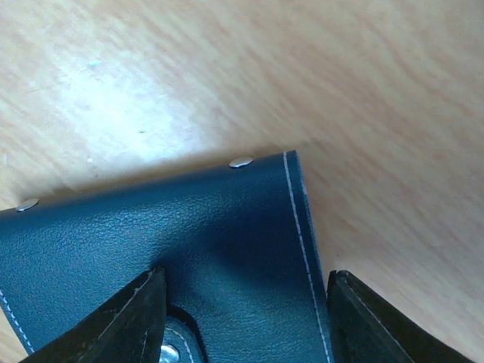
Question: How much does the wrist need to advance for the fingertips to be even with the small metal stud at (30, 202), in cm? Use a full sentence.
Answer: The gripper's remaining advance to be level with the small metal stud at (30, 202) is 1.9 cm.

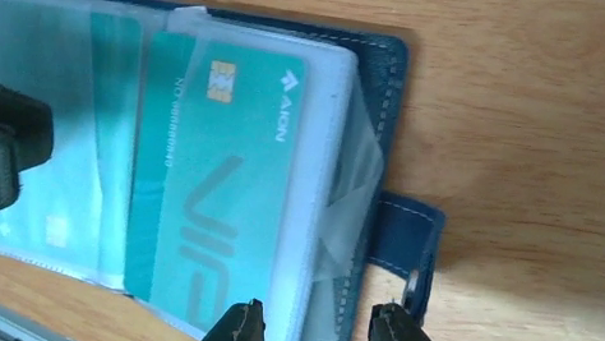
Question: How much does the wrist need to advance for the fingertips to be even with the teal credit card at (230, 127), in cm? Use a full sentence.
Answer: The gripper's remaining advance to be level with the teal credit card at (230, 127) is 5.8 cm.

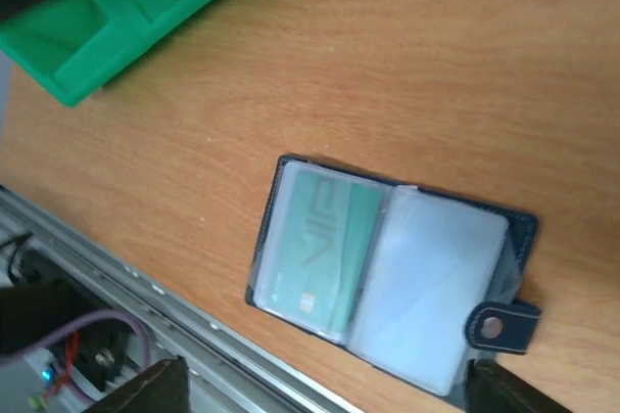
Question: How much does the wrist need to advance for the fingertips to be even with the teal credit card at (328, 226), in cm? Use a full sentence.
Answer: The gripper's remaining advance to be level with the teal credit card at (328, 226) is 14.3 cm.

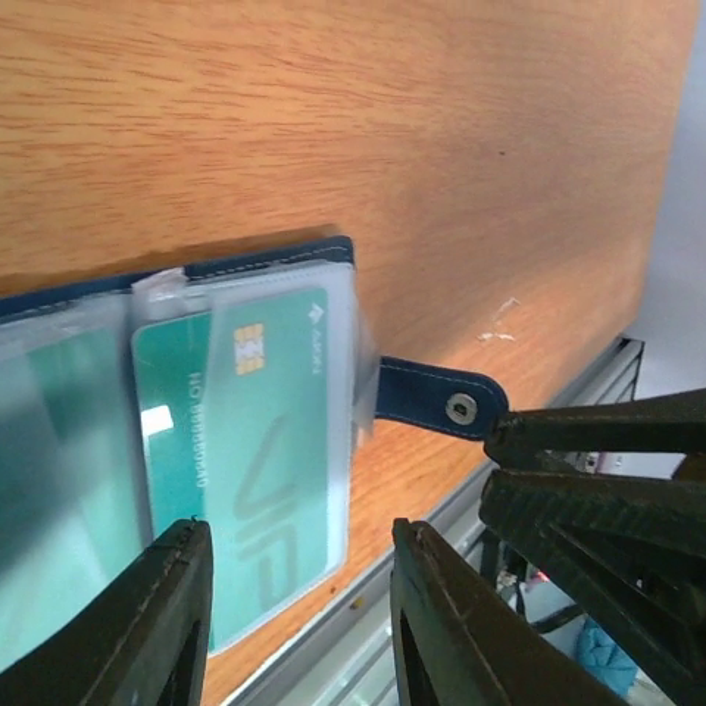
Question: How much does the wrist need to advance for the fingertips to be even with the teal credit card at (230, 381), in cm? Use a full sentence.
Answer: The gripper's remaining advance to be level with the teal credit card at (230, 381) is 4.2 cm.

